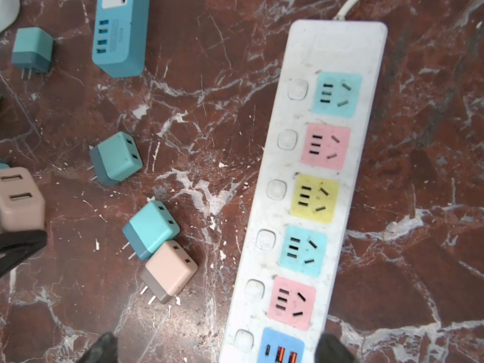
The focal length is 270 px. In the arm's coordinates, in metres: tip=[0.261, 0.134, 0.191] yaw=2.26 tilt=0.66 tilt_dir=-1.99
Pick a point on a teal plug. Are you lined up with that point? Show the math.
Teal plug: pixel (32, 49)
Where the gripper would land, going straight down: (267, 273)
Gap right in the image ≈ -0.288 m
Gap up in the image ≈ 0.248 m
Image right, in the arm's axes = (cos(yaw), sin(yaw)) = (cos(2.26), sin(2.26)) = (-0.636, 0.772)
Image up, in the arm's axes = (-sin(yaw), cos(yaw)) = (-0.772, -0.636)
Move = gap right × image right + gap up × image up = -0.288 × (-0.636, 0.772) + 0.248 × (-0.772, -0.636) = (-0.008, -0.380) m
Goal = tip + move = (0.261, 0.134) + (-0.008, -0.380) = (0.253, -0.246) m
Distance to move = √((-0.008)² + (-0.380)²) = 0.380 m
Lined up (within 0.02 m)? 0.380 ≥ 0.02, so no
